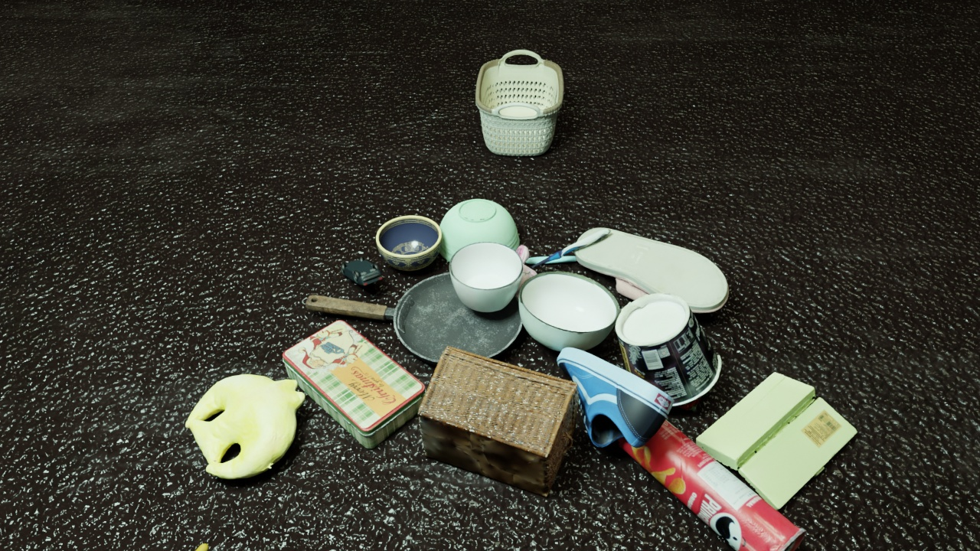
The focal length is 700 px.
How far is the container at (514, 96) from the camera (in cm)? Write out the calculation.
Opposite edges: (519, 49), (519, 156)
True size: about 23.1 cm
Size in pixels = 156 - 49 = 107 px
Depth = focal length * true size / size in pixels = 700 * 23.1 / 107 = 151.1 cm
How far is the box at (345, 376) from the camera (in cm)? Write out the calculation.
Opposite edges: (308, 336), (403, 424)
True size: about 18.8 cm
Size in pixels = sqrt((403 - 308)^2 + (424 - 336)^2) = 129 px
Depth = focal length * true size / size in pixels = 700 * 18.8 / 129 = 102.0 cm
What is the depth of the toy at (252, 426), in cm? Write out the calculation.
Opposite edges: (185, 425), (297, 425)
True size: about 15.3 cm
Size in pixels = 297 - 185 = 112 px
Depth = focal length * true size / size in pixels = 700 * 15.3 / 112 = 95.6 cm
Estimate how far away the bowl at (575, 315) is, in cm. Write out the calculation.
Opposite edges: (518, 310), (619, 310)
True size: about 15.5 cm
Size in pixels = 619 - 518 = 101 px
Depth = focal length * true size / size in pixels = 700 * 15.5 / 101 = 107.4 cm
